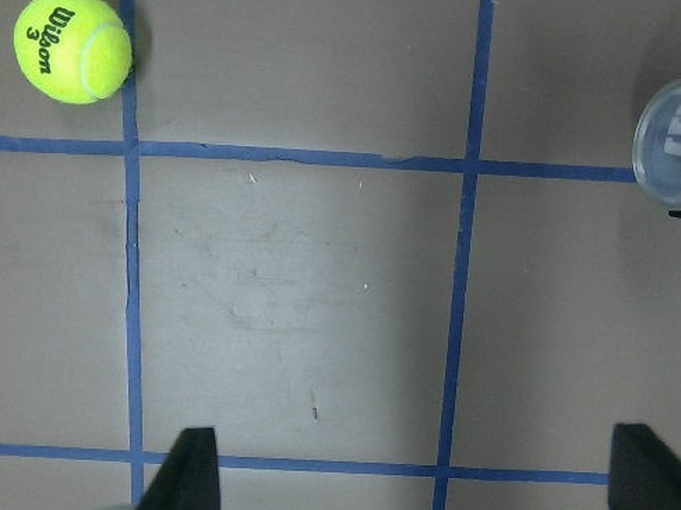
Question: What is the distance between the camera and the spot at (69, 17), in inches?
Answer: The camera is 15 in from the spot at (69, 17).

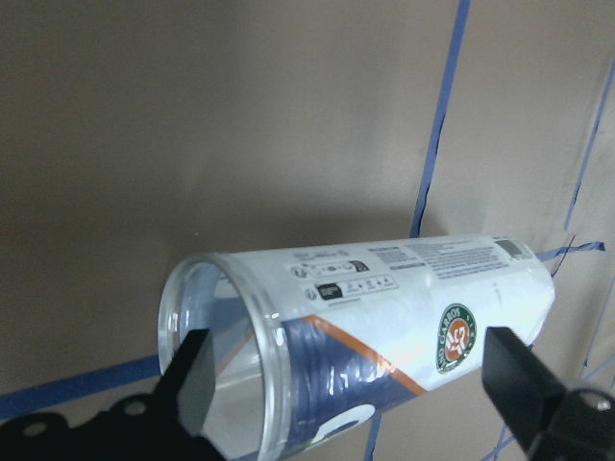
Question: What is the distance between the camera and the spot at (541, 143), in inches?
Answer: The camera is 14 in from the spot at (541, 143).

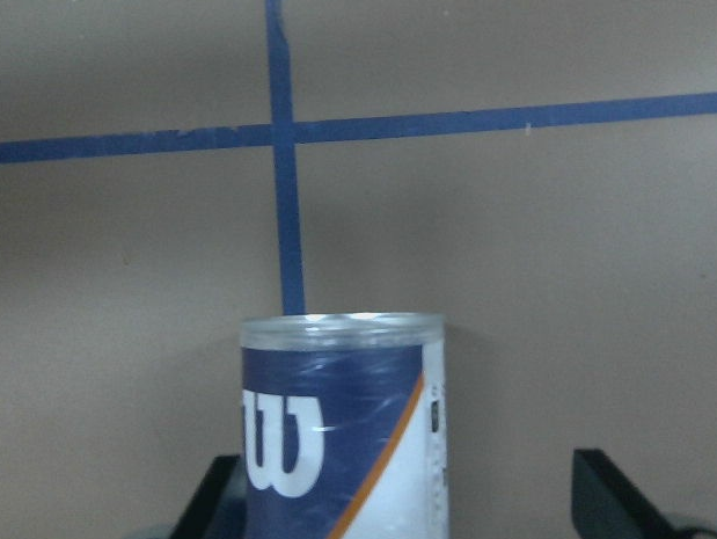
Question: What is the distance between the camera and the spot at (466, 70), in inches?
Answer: The camera is 10 in from the spot at (466, 70).

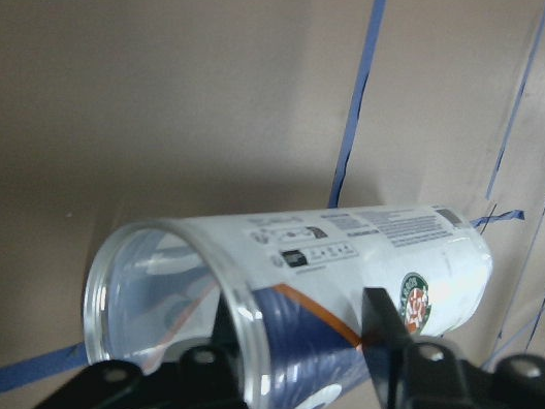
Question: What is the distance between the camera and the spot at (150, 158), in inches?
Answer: The camera is 6 in from the spot at (150, 158).

